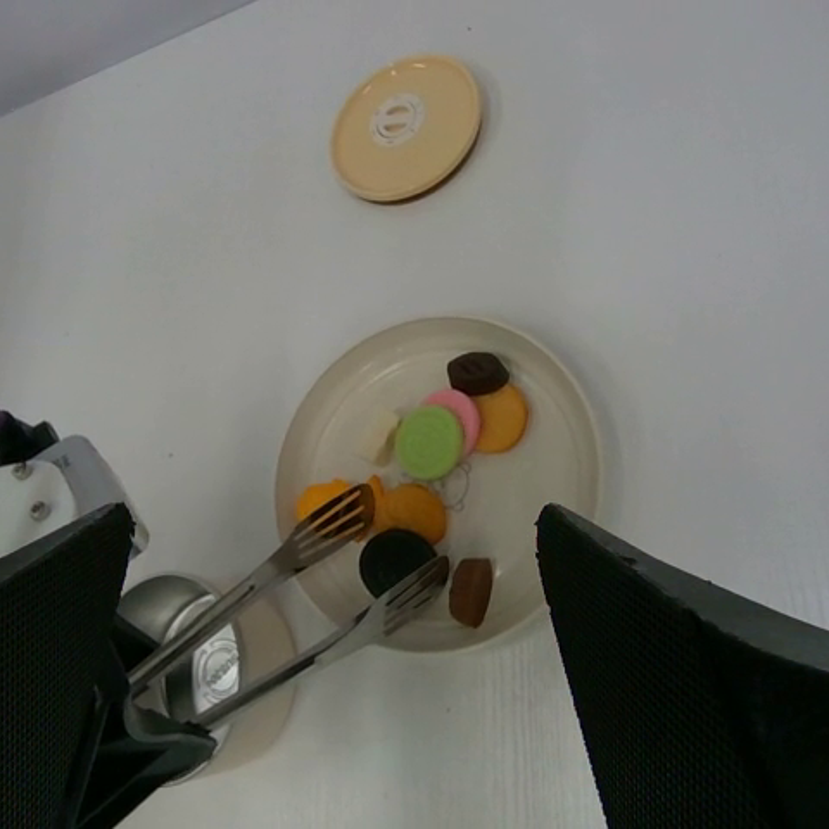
Would you mind estimating how wide the plate near (408, 125) is? Report lengths in centimetres. -> 11.4cm
please estimate depth for the plate near (408, 125)
Report lengths in centimetres. -> 48.9cm
